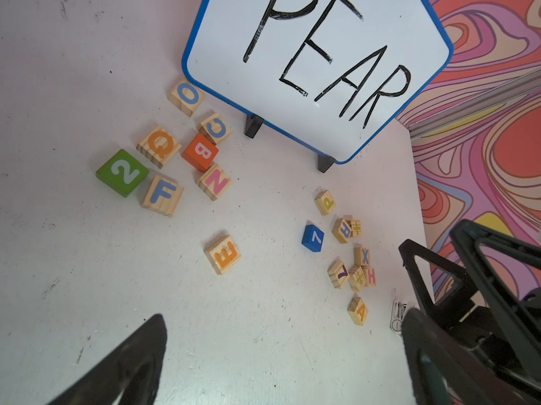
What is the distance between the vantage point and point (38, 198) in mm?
184

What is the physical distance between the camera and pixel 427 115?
714 millimetres

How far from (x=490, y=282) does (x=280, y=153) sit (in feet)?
0.912

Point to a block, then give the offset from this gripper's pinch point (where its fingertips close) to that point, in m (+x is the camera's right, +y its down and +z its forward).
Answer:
(357, 311), offset (0.142, 0.119, 0.279)

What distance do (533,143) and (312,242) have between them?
663 mm

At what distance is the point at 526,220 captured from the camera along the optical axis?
1.770ft

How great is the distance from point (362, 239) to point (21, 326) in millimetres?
458

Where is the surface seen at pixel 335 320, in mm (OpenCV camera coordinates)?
(103, 174, 359)

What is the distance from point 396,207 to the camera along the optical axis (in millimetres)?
567

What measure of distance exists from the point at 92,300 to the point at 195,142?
0.545 feet

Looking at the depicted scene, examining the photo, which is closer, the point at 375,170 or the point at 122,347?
the point at 122,347

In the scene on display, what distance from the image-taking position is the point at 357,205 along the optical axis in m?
0.461

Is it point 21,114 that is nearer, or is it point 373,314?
point 21,114

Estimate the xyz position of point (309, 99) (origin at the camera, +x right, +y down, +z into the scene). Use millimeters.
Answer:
(54, -133, 309)

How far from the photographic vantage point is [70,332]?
181mm

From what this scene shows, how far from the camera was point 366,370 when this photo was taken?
37.8 cm

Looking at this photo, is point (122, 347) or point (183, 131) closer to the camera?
point (122, 347)

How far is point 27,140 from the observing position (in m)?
0.187
